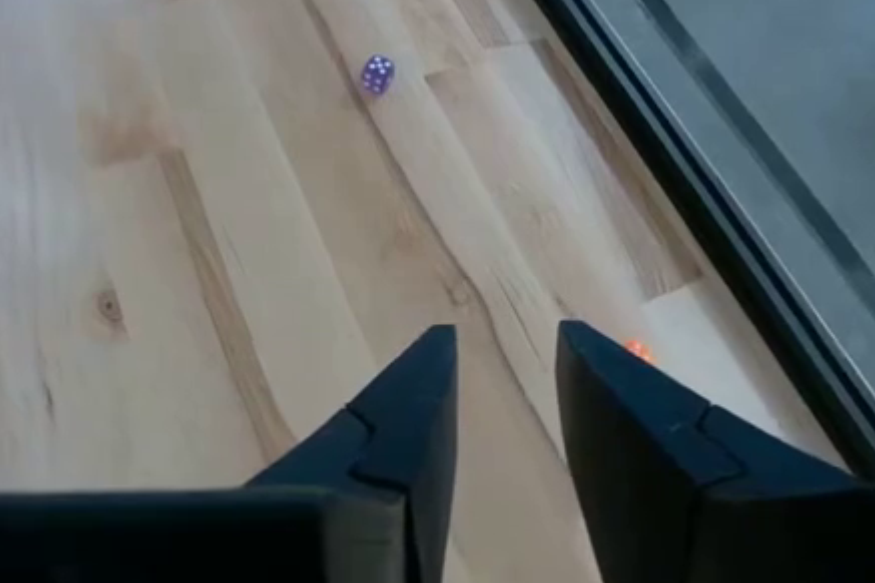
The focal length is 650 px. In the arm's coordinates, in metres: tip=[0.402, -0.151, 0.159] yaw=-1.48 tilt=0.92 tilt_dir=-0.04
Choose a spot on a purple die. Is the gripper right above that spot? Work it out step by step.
Purple die: pixel (377, 73)
Spot straight below the gripper: (407, 521)
Gap right in the picture ~ -0.028 m
Gap up in the picture ~ 0.212 m
Picture right, in the arm's axes = (cos(yaw), sin(yaw)) = (cos(-1.48), sin(-1.48)) = (0.091, -0.996)
Picture up, in the arm's axes = (-sin(yaw), cos(yaw)) = (0.996, 0.091)
Move = gap right * picture right + gap up * picture up = -0.028 * (0.091, -0.996) + 0.212 * (0.996, 0.091) = (0.209, 0.047) m
Goal = tip + move = (0.402, -0.151) + (0.209, 0.047) = (0.611, -0.104) m
Distance to move = sqrt(0.209**2 + 0.047**2) = 0.214 m
Lined up (within 0.02 m)? 0.214 >= 0.02, so no
